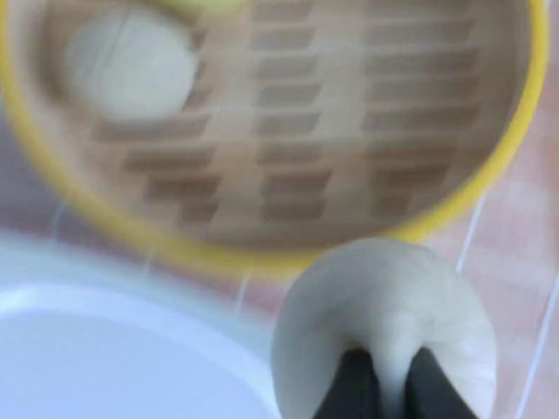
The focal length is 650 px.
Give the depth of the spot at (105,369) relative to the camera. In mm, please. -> 318 mm.
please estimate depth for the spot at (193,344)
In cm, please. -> 30.9 cm.
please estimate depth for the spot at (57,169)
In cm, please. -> 27.0 cm.
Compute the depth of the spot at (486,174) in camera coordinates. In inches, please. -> 10.1 in.
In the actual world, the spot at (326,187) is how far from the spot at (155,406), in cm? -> 13.4 cm.
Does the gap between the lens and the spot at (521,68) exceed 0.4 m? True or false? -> False.
